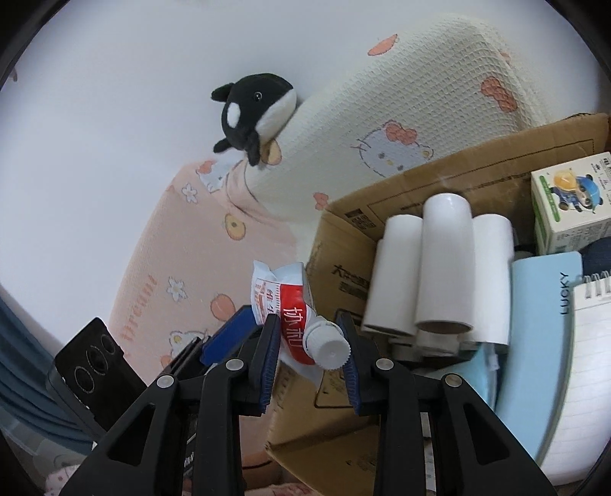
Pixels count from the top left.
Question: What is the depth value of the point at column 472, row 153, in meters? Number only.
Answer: 0.121

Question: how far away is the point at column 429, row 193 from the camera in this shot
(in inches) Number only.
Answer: 6.6

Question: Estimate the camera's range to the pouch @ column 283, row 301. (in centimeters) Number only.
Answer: 13.3

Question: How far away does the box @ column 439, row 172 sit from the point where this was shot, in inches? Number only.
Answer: 5.8

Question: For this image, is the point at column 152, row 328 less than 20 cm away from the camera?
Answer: no

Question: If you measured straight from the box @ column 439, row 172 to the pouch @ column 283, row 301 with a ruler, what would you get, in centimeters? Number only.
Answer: 14.5

